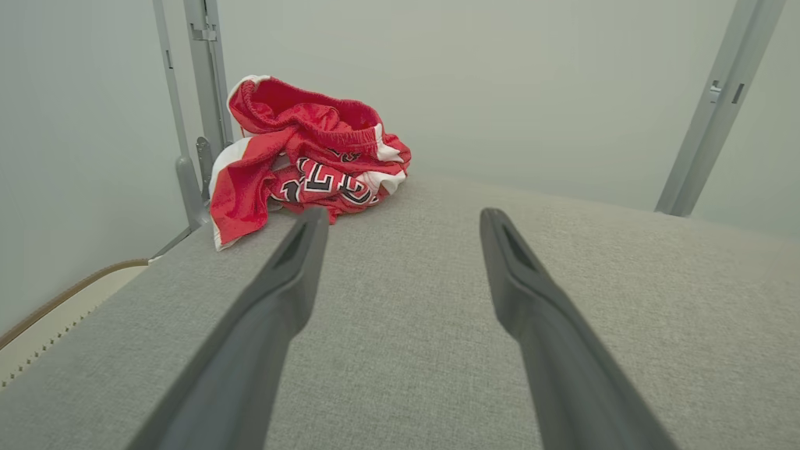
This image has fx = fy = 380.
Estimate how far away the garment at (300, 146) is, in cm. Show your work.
Actual size ≈ 18.3 cm
Edges: (213, 168), (383, 127)
Apparent size = sqrt((383 - 213)^2 + (168 - 127)^2) = 175 px
Distance = focal length * actual size / apparent size = 380 * 18.3 / 175 = 39.7 cm
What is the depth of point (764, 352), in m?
0.266
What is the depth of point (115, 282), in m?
0.651
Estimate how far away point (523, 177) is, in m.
0.798
